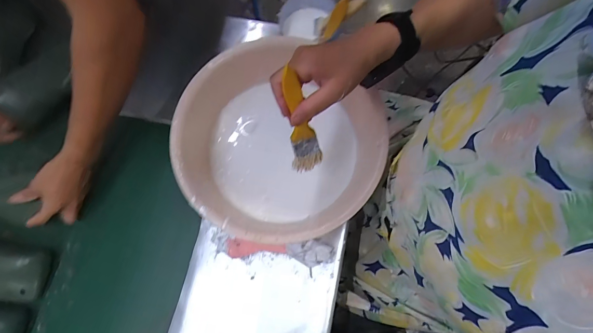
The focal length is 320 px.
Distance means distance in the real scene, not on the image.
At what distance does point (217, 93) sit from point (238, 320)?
37.9 centimetres

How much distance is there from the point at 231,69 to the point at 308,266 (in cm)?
34.8

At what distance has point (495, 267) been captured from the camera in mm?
241

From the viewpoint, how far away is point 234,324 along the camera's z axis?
1.701 feet

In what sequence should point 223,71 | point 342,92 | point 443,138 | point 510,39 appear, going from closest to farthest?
1. point 510,39
2. point 443,138
3. point 342,92
4. point 223,71

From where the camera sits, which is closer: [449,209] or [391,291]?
[449,209]

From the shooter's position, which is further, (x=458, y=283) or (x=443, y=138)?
(x=443, y=138)

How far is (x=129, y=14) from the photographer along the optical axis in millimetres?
402

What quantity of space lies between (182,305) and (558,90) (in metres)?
0.562

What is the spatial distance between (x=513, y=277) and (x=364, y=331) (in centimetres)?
41.7

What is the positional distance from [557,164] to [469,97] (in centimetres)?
11.5

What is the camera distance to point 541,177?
21.5 cm

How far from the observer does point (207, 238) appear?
1.808ft

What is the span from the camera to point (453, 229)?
0.930ft

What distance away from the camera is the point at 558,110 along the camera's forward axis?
21.2 centimetres

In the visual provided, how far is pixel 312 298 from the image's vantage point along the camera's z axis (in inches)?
20.52

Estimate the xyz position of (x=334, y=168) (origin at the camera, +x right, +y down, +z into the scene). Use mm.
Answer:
(70, 3, 578)

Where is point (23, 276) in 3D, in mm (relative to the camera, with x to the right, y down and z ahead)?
(-465, 188, 540)

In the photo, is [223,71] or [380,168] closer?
[380,168]

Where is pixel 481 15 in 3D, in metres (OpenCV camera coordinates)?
(0.220, -0.180, 0.377)

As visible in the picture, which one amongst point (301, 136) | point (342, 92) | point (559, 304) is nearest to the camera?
point (559, 304)

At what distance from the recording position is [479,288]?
259 millimetres

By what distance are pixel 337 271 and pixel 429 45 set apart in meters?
0.366
